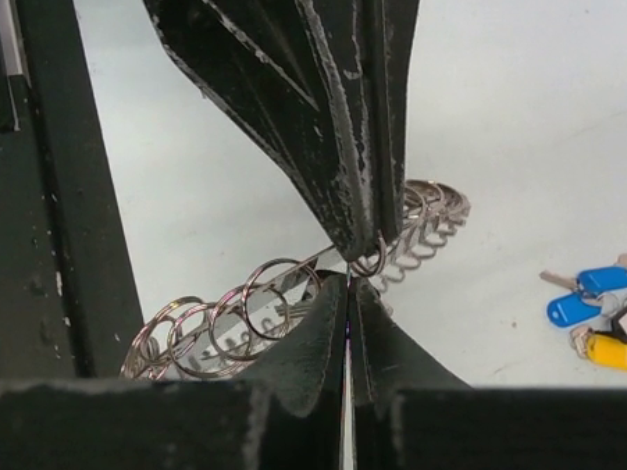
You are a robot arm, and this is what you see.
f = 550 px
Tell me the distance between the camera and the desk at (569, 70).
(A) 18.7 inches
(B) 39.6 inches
(A) 18.7 inches
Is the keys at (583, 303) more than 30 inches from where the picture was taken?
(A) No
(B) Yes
(A) No
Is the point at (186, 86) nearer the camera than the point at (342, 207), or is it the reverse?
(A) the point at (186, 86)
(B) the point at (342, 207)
(B) the point at (342, 207)
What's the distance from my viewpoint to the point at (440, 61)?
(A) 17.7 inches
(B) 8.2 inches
(A) 17.7 inches
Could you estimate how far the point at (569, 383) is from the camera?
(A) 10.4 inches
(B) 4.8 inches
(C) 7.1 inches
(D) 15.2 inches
(D) 15.2 inches
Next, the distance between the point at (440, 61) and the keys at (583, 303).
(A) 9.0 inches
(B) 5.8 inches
(A) 9.0 inches
